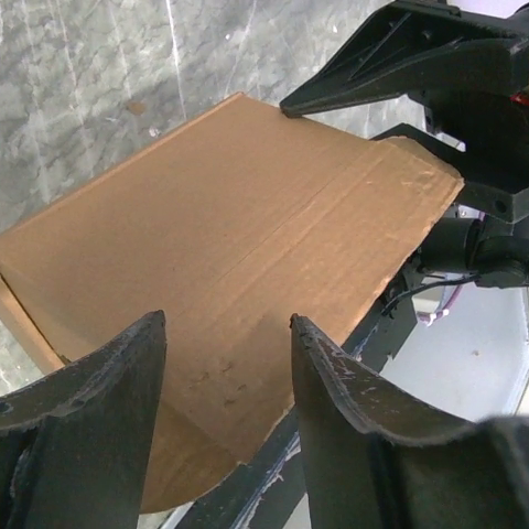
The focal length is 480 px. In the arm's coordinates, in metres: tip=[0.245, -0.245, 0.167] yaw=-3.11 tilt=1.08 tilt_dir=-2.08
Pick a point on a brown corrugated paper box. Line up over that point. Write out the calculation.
Brown corrugated paper box: pixel (256, 223)
Where the gripper would land: (38, 291)
Offset right in the image ≈ 0.048 m
Offset up in the image ≈ 0.034 m
Image right, in the arm's axes = (cos(yaw), sin(yaw)) = (cos(-3.11), sin(-3.11)) = (-1.000, -0.032)
Image up, in the arm's axes = (-sin(yaw), cos(yaw)) = (0.032, -1.000)
Move = offset right × image right + offset up × image up = 0.048 × (-1.000, -0.032) + 0.034 × (0.032, -1.000) = (-0.047, -0.036) m
Goal = tip + move = (0.245, -0.245) + (-0.047, -0.036) = (0.198, -0.281) m
Distance to move = √((-0.047)² + (-0.036)²) = 0.059 m
Lined up before moving (within 0.02 m)? 0.059 ≥ 0.02, so no
